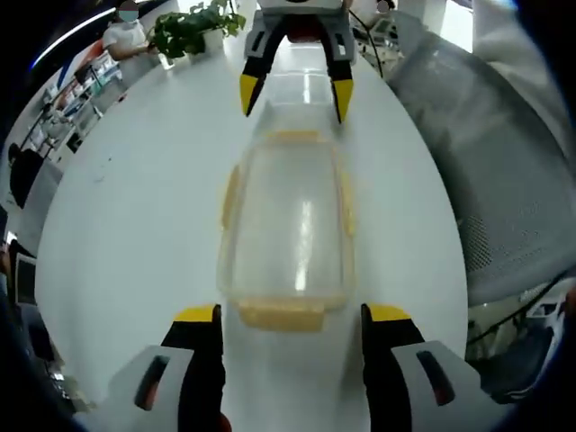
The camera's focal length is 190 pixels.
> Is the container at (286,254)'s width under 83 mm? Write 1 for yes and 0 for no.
0
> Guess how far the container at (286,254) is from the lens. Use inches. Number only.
6.2
